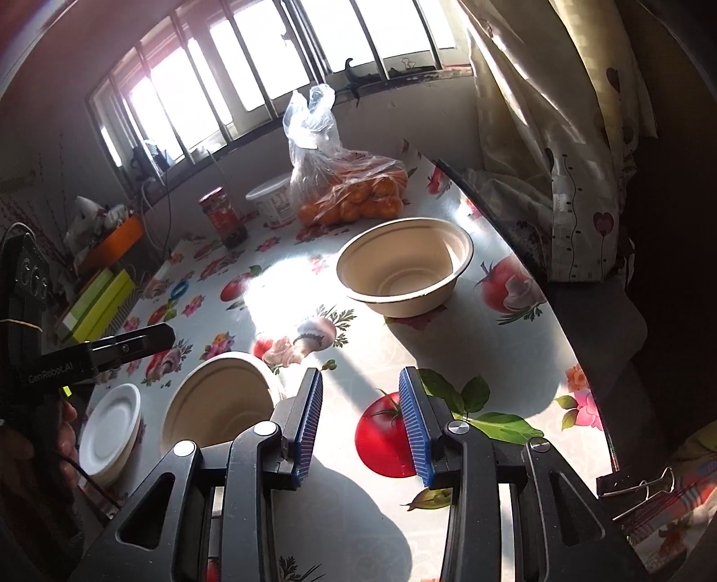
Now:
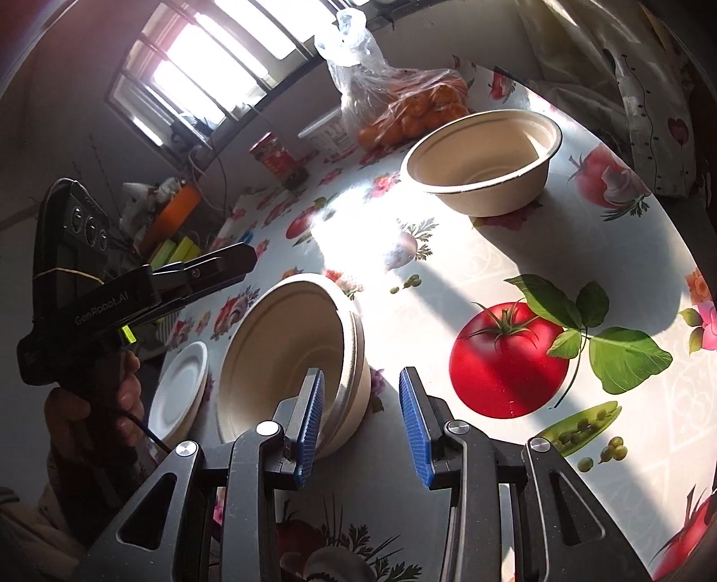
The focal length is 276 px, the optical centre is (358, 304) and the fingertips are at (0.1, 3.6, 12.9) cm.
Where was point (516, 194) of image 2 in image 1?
[423, 304]
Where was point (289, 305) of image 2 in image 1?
[223, 375]
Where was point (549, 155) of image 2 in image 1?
[454, 275]
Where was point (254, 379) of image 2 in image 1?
[192, 432]
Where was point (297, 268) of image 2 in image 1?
[229, 334]
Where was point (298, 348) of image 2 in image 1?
[230, 411]
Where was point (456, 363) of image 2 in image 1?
[361, 435]
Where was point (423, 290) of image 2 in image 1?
[337, 374]
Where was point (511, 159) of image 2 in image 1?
[429, 262]
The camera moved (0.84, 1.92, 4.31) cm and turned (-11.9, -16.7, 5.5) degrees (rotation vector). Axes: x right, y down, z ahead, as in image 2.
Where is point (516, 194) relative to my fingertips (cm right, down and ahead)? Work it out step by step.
Match in image 1: (423, 304)
Lens distortion: too large to triangulate
Depth ≈ 14.3 cm
Right of the camera ≈ 10.0 cm
Down from the camera ≈ -7.0 cm
From the fingertips = (right, down, depth) - fingertips = (10.0, -7.0, 14.3) - (0.1, 3.6, 12.9) = (9.9, -10.6, 1.4) cm
Is that point where the fingertips would close? no
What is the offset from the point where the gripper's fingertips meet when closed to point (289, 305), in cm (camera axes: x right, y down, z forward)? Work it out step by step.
Match in image 1: (223, 375)
Lens distortion: too large to triangulate
Depth ≈ 19.6 cm
Right of the camera = (x - centre x) · depth / focal length = (289 - 358) · 19.6 / 276 = -4.9 cm
Down from the camera = (y - centre y) · depth / focal length = (305 - 304) · 19.6 / 276 = 0.1 cm
From the fingertips = (right, down, depth) - fingertips = (-4.9, 0.1, 19.6) - (0.1, 3.6, 12.9) = (-5.0, -3.5, 6.7) cm
Is that point where the fingertips would close? no
